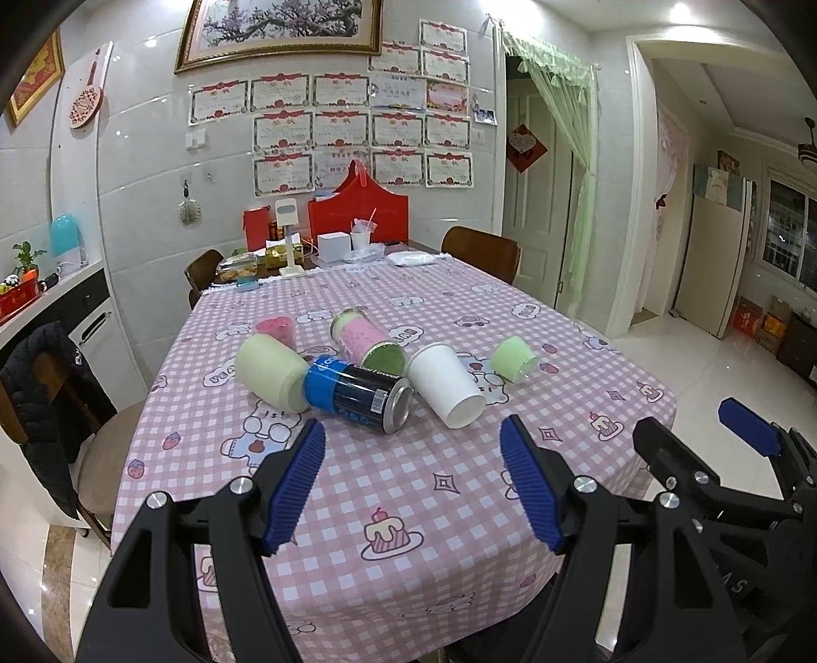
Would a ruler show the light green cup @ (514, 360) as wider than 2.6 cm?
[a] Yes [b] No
a
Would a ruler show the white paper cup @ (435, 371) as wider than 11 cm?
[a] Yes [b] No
b
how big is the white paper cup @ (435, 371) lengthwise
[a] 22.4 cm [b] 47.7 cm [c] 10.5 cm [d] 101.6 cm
c
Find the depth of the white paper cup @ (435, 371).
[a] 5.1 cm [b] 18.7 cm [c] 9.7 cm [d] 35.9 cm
d
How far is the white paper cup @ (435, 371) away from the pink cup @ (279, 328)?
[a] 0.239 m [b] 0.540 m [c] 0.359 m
a
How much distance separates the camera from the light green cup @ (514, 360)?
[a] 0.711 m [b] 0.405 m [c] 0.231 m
b
